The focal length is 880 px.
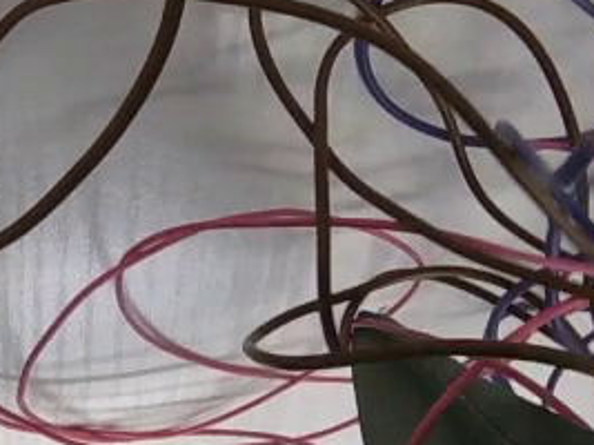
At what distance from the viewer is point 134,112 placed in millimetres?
126

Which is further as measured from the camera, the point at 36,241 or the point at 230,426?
the point at 230,426

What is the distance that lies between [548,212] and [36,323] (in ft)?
0.318

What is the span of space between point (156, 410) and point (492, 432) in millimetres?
94

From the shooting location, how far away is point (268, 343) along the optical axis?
0.568 ft

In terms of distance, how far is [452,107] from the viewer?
153 mm

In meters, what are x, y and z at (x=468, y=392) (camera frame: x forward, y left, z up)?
(0.105, -0.019, -0.020)

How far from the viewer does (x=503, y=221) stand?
0.174 meters

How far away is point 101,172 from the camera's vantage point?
0.438ft

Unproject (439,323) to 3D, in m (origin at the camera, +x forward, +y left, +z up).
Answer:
(0.189, -0.028, -0.022)

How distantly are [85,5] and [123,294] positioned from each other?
0.179ft

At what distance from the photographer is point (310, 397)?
0.617 feet

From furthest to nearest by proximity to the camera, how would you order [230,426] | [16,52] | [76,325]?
[230,426] → [76,325] → [16,52]

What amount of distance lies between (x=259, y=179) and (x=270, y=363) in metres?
0.042

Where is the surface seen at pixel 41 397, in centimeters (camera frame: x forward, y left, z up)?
(15.6, 4.9, -3.3)

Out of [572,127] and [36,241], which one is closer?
[36,241]

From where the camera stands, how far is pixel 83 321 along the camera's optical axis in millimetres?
150

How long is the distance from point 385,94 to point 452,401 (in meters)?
0.063

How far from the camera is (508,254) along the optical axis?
7.04 inches

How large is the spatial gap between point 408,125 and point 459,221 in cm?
2.8

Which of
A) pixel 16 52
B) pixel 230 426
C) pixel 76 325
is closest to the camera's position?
pixel 16 52

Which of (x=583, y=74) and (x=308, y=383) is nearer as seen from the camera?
(x=583, y=74)

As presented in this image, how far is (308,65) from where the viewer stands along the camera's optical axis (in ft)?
0.453
